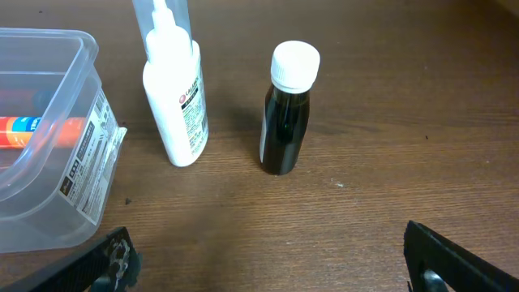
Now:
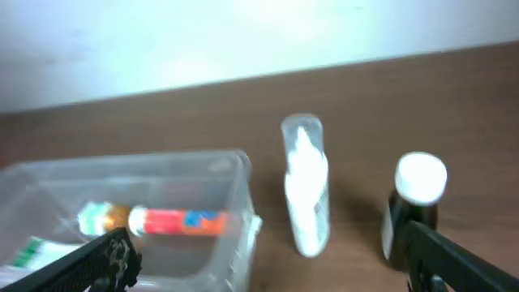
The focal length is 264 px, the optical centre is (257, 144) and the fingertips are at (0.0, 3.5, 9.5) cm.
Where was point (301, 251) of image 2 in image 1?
[172, 160]
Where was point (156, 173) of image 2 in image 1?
out of view
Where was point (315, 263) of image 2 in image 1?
[188, 171]
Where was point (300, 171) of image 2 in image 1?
[161, 56]
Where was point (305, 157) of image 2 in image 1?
[167, 38]
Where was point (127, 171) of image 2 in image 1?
out of view
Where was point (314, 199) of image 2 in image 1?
[179, 91]
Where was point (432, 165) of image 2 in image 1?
[307, 52]
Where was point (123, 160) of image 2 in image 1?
out of view
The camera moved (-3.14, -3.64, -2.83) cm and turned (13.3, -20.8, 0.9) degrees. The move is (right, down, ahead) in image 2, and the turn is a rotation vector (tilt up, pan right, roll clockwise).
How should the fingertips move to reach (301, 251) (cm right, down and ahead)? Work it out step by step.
Match in image 1: (172, 160)
Lens distortion: small
Without the rotation = (172, 160) rotated by (-13.3, 20.8, -0.9) degrees = (270, 222)
Parallax in x = 270 − 301 = -31 px
Pixels from centre = 270 − 257 = 13 px
Depth = (focal length × move right − pixels from centre × move ahead) ÷ parallax = (264 × (-3.14) − 13 × (-2.83)) ÷ (-31) = (-828.96 − (-36.79)) ÷ (-31) = -792.17 ÷ (-31) = 25.6 cm
Right of the camera = (x − centre x) × depth ÷ focal length = (301 − 257) × 25.6 ÷ 264 = 4.3 cm
Down from the camera = (y − centre y) × depth ÷ focal length = (251 − 144) × 25.6 ÷ 264 = 10.4 cm
Offset = (right, down, depth) − fingertips = (4.3, 10.4, 25.6) − (0.0, 3.5, 9.5) = (4.3, 6.9, 16.1) cm
Between the fingers? no
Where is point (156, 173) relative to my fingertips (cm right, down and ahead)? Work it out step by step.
Match in image 1: out of view, so can't triangulate
Estimated depth ≈ 29.6 cm
Right of the camera = (x − centre x) × depth ÷ focal length = (156 − 257) × 29.6 ÷ 264 = -11.3 cm
Down from the camera = (y − centre y) × depth ÷ focal length = (173 − 144) × 29.6 ÷ 264 = 3.3 cm
Offset = (right, down, depth) − fingertips = (-11.3, 3.3, 29.6) − (0.0, 3.5, 9.5) = (-11.3, -0.2, 20.1) cm
Between the fingers? no
